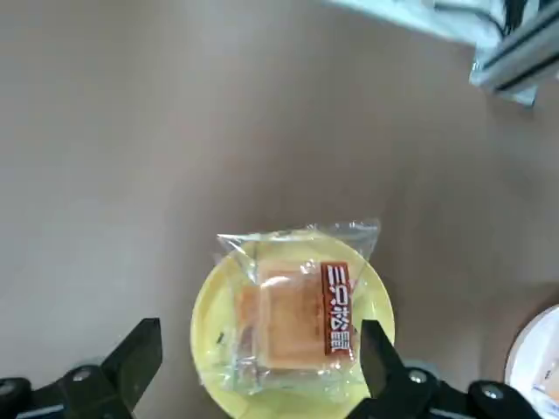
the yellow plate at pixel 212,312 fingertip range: 18 centimeters
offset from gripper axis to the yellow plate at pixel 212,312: left 6 centimeters, down 6 centimeters
